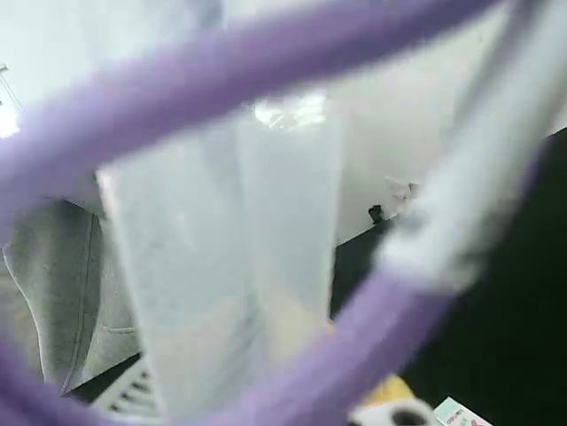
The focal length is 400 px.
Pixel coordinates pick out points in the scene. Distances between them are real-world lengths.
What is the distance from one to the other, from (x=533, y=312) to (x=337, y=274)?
19.1 centimetres

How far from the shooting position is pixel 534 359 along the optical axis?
0.807 feet

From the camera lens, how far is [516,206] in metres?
0.41

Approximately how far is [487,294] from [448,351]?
0.07 metres

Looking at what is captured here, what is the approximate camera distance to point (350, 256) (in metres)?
0.45

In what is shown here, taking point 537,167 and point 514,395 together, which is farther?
point 537,167

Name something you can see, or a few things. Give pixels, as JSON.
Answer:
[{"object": "blurred pouch", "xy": [230, 265]}]

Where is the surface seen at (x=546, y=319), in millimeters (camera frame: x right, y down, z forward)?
(182, 74, 270)

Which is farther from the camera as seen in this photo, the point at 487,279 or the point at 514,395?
the point at 487,279

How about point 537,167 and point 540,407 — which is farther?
point 537,167

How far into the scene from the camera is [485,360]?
26.0 cm

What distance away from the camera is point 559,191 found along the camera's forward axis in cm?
39.5

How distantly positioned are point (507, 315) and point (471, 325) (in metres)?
0.03

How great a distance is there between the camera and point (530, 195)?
411mm

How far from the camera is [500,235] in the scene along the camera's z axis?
374 mm

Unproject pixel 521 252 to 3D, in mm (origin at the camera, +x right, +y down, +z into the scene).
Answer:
(209, 38, 342)

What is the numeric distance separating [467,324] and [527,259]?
0.284 ft

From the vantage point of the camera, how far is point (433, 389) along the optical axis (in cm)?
25.7
